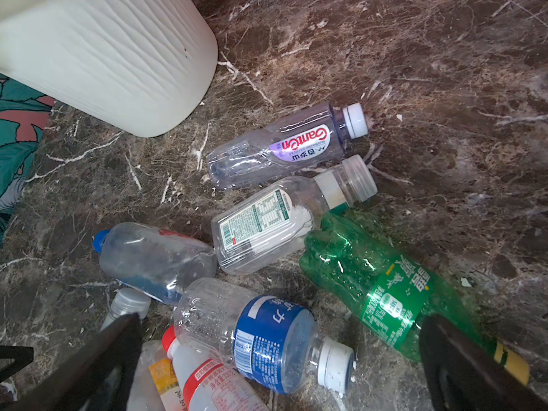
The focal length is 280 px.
Operator: Which direction, right or left from the camera's perspective, does the green bottle at <391, 291> travel if someone pushes it directly toward the yellow cap at <511, 357>?
Robot: Right
Operator: To centre the yellow cap at <511, 357> in the shot, which way should the camera pan, right or left?
Robot: Right
Operator: Was the camera aimed too far right to have the green bottle at <391, 291> centred?
Robot: No
